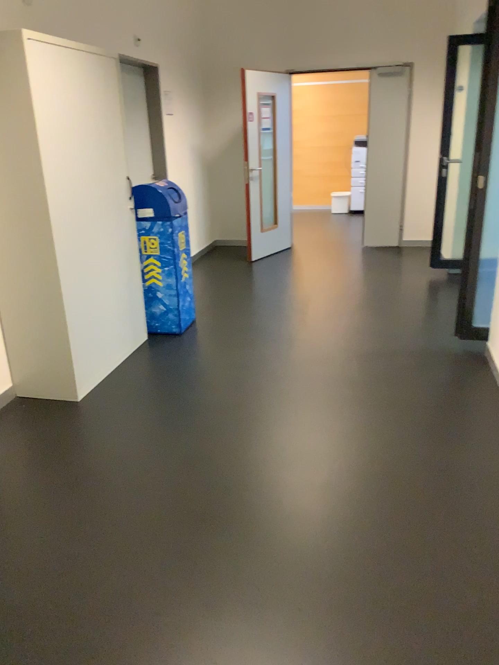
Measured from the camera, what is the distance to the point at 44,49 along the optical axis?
8.58ft

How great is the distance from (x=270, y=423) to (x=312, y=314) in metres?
1.73

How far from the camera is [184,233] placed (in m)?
4.03

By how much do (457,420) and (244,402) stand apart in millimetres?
1112

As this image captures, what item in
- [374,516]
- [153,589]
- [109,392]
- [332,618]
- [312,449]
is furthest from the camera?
[109,392]

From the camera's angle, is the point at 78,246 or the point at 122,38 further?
the point at 122,38

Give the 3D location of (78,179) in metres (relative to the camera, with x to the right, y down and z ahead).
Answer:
(-0.92, -0.79, 2.98)

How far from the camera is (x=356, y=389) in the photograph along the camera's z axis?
314cm

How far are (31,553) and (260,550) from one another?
0.83m

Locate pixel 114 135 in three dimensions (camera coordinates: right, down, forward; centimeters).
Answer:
(-80, -114, 330)

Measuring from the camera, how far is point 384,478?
92.7 inches

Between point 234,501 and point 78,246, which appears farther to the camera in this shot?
point 78,246

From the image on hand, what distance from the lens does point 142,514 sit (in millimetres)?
2180

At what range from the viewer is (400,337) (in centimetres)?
384

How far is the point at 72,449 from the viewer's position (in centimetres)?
265

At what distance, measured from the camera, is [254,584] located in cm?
183

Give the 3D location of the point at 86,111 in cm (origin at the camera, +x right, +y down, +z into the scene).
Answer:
(-89, -117, 301)

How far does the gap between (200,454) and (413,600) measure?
1.15 meters

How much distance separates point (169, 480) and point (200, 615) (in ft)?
2.42

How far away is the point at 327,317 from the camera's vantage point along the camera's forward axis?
4.32 m

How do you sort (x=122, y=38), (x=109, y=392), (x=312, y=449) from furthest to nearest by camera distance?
(x=122, y=38) → (x=109, y=392) → (x=312, y=449)

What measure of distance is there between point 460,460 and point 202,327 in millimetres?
2256

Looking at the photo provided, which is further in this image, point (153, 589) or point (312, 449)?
point (312, 449)
